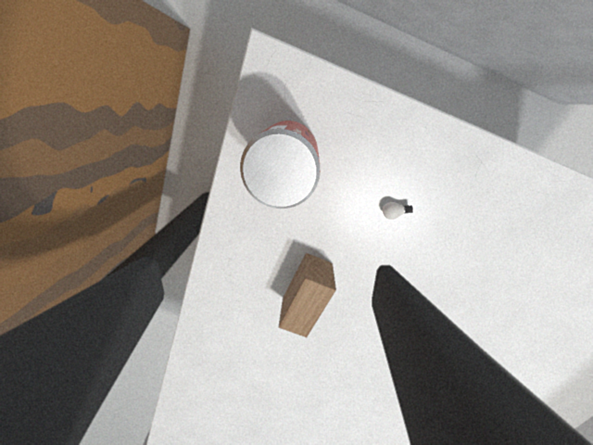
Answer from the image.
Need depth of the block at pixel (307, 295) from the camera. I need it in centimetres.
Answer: I'd estimate 36 cm.
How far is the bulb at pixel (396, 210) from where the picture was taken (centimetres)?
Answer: It's roughly 35 cm from the lens.
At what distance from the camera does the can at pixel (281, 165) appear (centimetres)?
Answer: It's 24 cm away.
